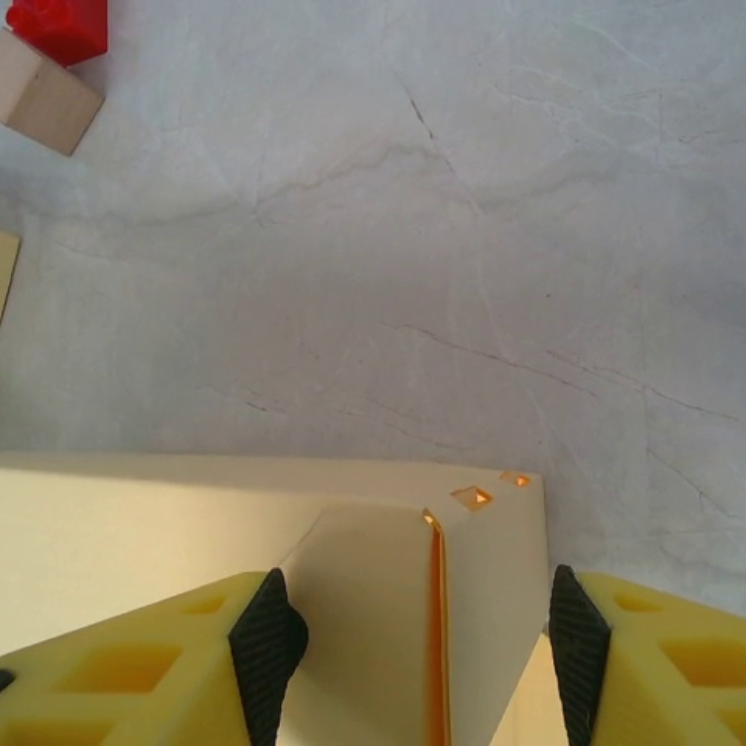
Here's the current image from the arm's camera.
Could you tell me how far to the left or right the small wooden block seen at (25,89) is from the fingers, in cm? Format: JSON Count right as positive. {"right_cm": -14.9}
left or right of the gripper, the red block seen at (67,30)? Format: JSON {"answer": "left"}
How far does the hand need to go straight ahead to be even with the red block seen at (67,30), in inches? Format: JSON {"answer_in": 8.3}
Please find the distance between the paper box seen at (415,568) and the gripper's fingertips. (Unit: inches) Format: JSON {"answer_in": 0.4}
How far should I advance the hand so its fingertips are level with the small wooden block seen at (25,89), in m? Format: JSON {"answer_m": 0.185}
